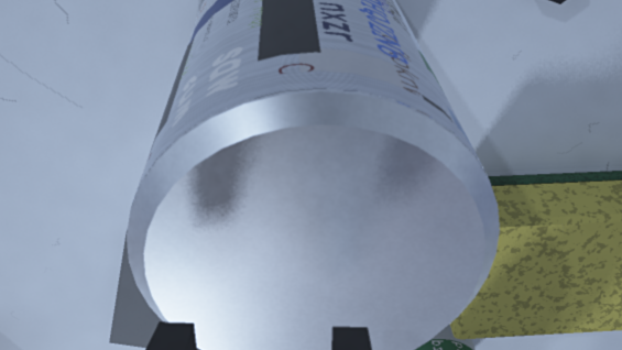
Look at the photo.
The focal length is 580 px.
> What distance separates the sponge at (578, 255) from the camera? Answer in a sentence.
From the viewpoint of this photo, the sponge at (578, 255) is 8.8 inches away.
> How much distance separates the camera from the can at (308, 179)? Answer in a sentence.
Along the camera's viewing axis, the can at (308, 179) is 4.0 inches out.
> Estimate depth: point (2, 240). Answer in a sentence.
The z-distance from the camera to point (2, 240) is 9.7 inches.
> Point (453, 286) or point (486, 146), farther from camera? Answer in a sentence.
Measured from the camera, the farther of point (453, 286) and point (486, 146) is point (486, 146).
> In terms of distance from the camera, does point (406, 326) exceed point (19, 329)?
no
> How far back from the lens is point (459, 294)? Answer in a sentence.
From the lens, point (459, 294) is about 4.7 inches away.
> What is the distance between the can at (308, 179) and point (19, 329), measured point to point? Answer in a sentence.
Going straight from the can at (308, 179) to point (19, 329) covers 9.3 inches.
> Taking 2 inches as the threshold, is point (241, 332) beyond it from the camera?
yes
